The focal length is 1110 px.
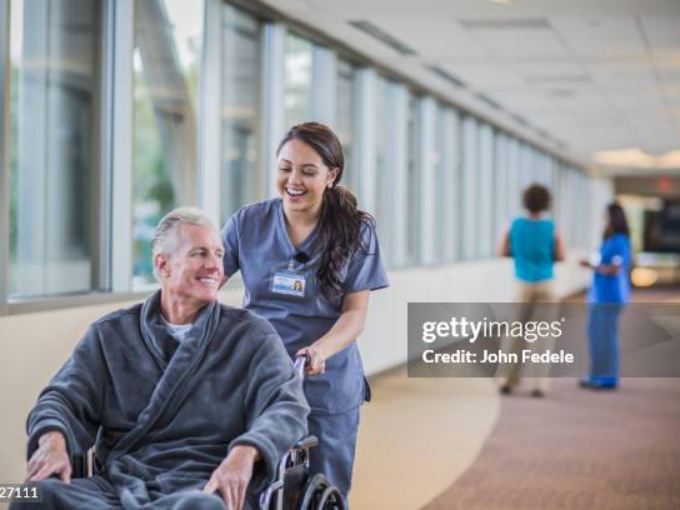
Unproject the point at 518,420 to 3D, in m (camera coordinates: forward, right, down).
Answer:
(7.46, 1.19, 1.11)

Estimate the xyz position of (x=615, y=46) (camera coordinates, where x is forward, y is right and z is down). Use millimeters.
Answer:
(8635, 2140, -1616)

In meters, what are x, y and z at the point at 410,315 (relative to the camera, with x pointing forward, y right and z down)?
(10.56, 0.67, 0.58)

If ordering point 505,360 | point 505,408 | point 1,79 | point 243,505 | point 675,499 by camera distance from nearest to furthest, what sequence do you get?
1. point 243,505
2. point 1,79
3. point 675,499
4. point 505,408
5. point 505,360

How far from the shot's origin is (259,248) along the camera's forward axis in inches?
131

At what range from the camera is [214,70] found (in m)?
6.66

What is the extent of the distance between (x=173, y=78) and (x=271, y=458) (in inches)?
179

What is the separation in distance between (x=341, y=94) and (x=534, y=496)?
5036 millimetres

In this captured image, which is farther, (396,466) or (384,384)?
(384,384)

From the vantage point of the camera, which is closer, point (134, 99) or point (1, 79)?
point (1, 79)

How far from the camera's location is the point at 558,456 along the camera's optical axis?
6.14 m

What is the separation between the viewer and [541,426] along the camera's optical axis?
23.5 ft

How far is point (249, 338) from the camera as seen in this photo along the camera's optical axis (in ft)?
9.13

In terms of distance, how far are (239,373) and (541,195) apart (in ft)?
19.3

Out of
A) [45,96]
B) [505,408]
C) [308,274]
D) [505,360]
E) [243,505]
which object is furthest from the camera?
[505,360]

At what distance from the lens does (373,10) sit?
734 centimetres

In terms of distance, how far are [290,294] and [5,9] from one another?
189cm

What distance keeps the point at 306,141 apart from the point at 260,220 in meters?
0.31

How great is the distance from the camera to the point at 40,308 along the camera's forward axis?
4534 millimetres

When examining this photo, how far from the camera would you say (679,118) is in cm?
1388

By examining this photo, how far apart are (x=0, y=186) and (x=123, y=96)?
142cm

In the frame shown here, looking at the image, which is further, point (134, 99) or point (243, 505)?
point (134, 99)

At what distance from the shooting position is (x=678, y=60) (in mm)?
9324
